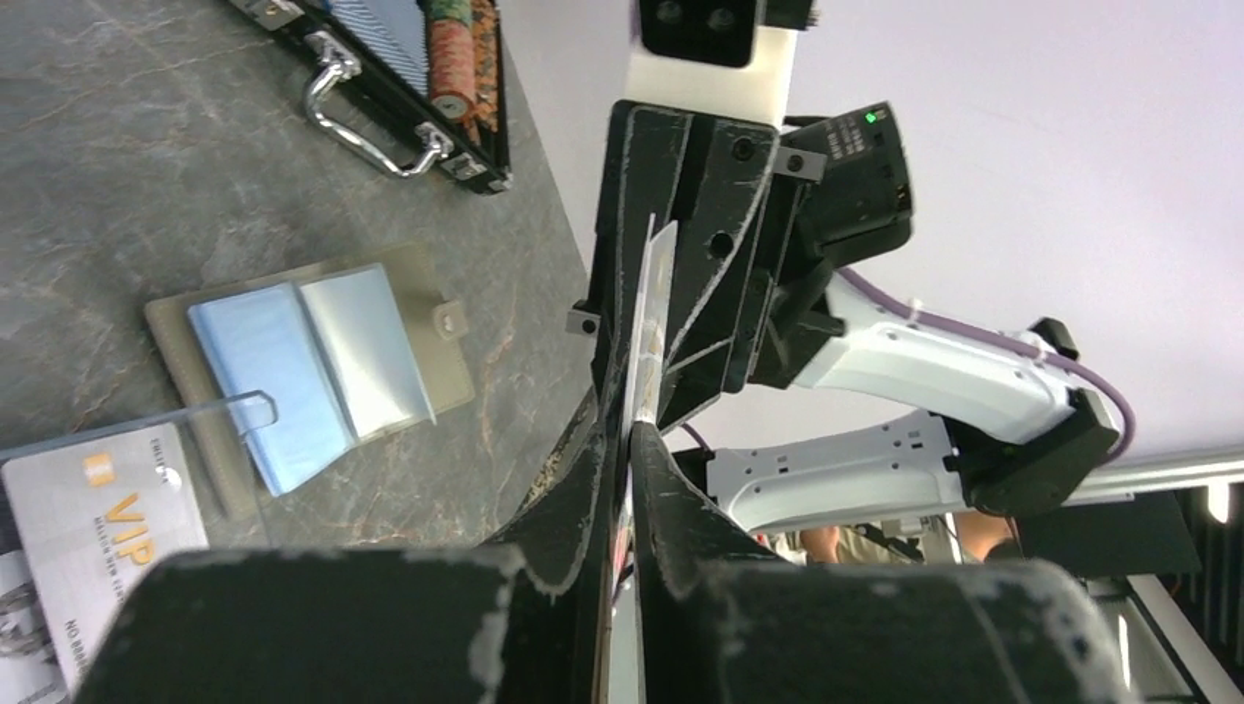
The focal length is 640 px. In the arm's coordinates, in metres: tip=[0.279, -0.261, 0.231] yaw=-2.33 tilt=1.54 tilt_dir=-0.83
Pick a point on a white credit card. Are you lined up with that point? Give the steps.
White credit card: at (101, 492)
Where the gripper would land, going straight down: (74, 552)
Gap right in the picture ≈ -0.002 m
Gap up in the picture ≈ 0.021 m
Picture right, in the arm's axes = (cos(yaw), sin(yaw)) = (cos(-2.33), sin(-2.33)) = (-0.688, -0.725)
Picture up, in the arm's axes = (-sin(yaw), cos(yaw)) = (0.725, -0.688)
Move = gap right · picture right + gap up · picture up = -0.002 · (-0.688, -0.725) + 0.021 · (0.725, -0.688) = (0.017, -0.013) m
New position = tip + move = (0.279, -0.261) + (0.017, -0.013) = (0.296, -0.274) m
Distance to move = √(0.017² + (-0.013)²) = 0.021 m
Lined up (within 0.02 m)? 0.021 ≥ 0.02, so no
